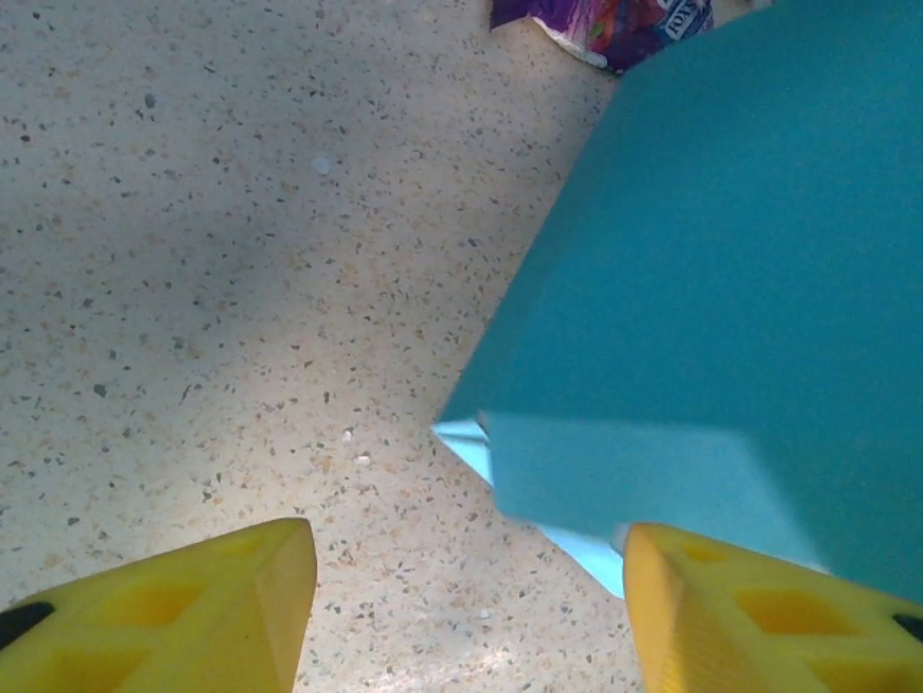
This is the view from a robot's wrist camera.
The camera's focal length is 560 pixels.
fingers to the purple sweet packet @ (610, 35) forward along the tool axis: 11.2 inches
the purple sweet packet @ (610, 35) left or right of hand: Right
